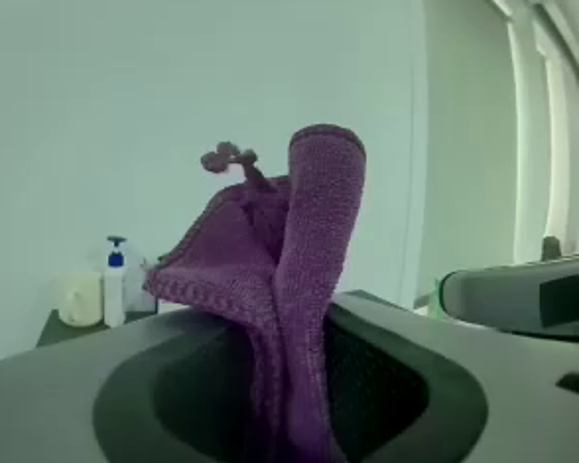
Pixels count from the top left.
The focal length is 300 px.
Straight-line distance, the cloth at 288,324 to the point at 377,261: 97 cm.
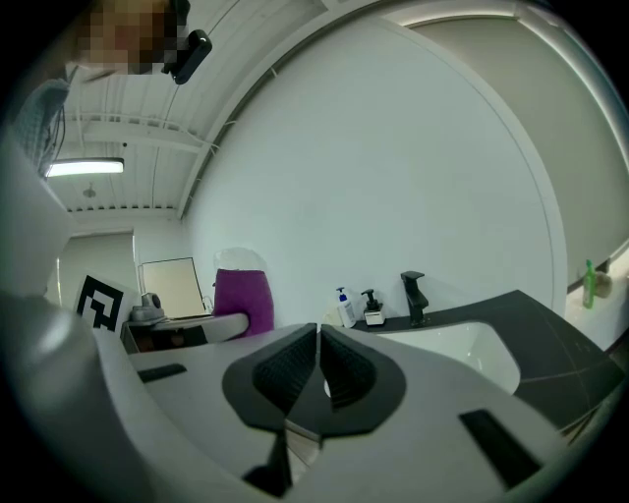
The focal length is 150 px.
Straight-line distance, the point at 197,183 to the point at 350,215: 273 cm.
